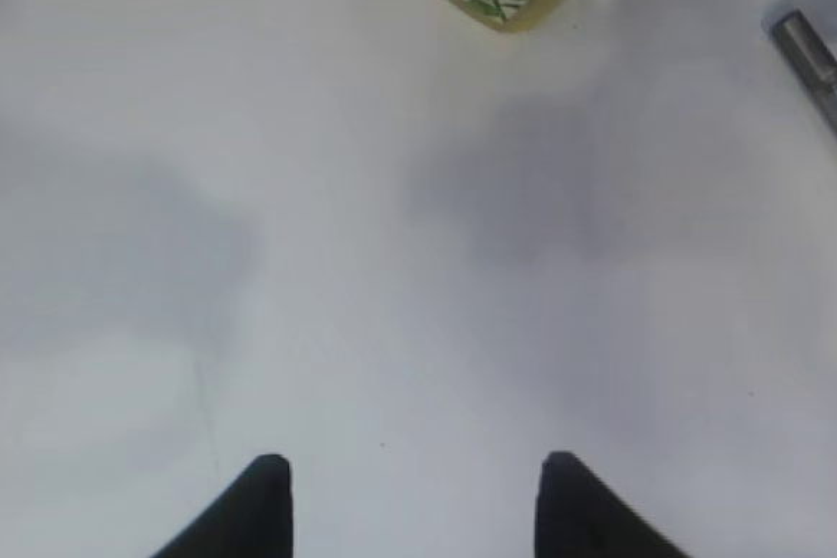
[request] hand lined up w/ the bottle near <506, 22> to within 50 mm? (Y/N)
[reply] N
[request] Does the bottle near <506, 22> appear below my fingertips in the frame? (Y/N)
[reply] N
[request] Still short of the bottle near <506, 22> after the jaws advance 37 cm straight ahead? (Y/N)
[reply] N
